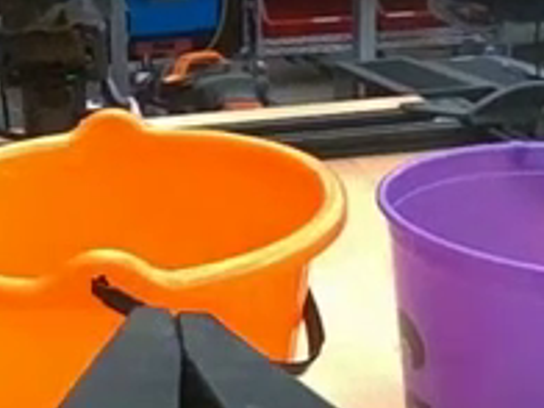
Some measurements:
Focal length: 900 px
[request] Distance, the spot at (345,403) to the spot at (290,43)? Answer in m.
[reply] Best guess: 4.064 metres.
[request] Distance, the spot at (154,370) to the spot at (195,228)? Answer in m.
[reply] Best guess: 0.311 metres.
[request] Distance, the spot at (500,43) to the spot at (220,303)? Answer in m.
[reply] Best guess: 4.026 metres.
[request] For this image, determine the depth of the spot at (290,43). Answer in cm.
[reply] It's 441.2 centimetres away.
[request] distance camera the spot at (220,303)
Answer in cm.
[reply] It's 26.2 centimetres away.
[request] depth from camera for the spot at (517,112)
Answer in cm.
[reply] Roughly 82.8 centimetres from the viewpoint.
